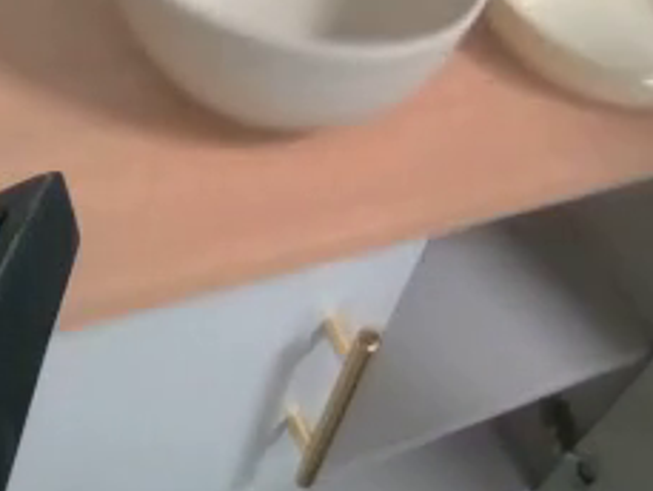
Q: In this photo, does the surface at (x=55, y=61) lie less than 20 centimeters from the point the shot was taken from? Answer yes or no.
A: No.
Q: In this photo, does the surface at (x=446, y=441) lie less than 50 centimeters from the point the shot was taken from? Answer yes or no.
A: No.
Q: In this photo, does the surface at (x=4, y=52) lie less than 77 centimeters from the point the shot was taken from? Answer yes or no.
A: Yes.
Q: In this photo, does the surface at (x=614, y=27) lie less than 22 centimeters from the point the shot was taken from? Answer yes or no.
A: No.
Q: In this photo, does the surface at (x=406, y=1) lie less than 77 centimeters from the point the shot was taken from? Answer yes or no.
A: Yes.
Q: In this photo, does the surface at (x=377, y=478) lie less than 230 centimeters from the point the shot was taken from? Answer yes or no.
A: Yes.
